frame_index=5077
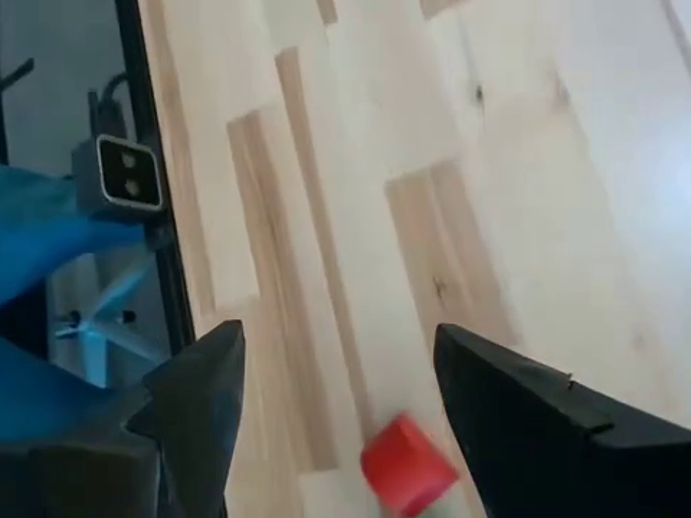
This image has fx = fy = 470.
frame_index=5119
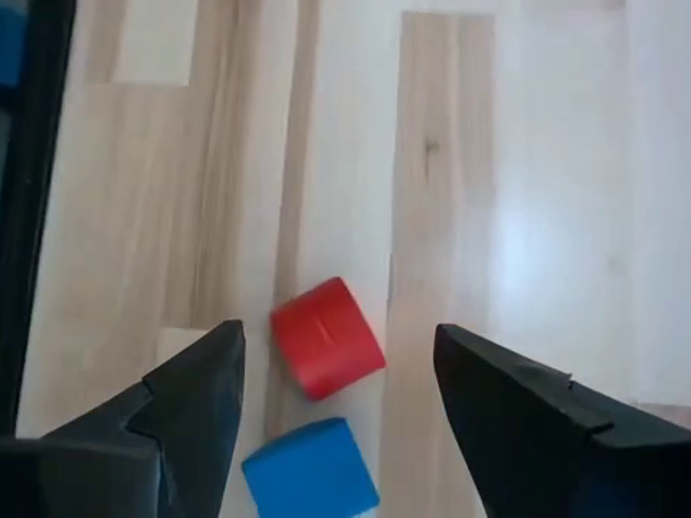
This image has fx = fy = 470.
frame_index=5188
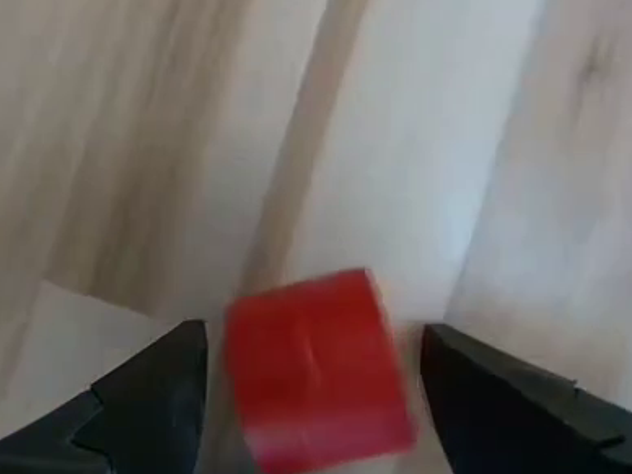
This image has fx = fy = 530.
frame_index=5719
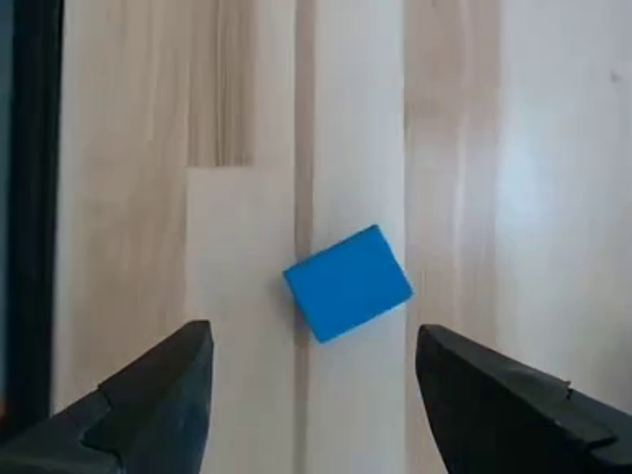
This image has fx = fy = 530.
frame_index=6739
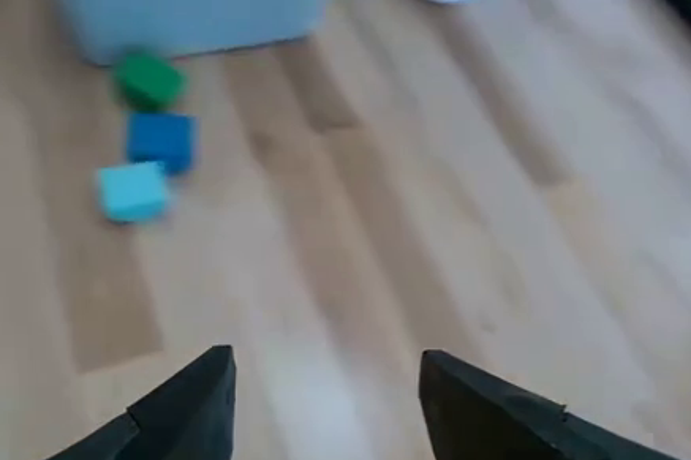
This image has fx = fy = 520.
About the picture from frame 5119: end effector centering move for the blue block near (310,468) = Left by 7 millimeters, down by 62 millimeters.
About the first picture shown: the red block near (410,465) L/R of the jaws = Right.
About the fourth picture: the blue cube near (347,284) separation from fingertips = 84 millimeters.
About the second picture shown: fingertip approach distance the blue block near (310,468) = 25 millimeters.
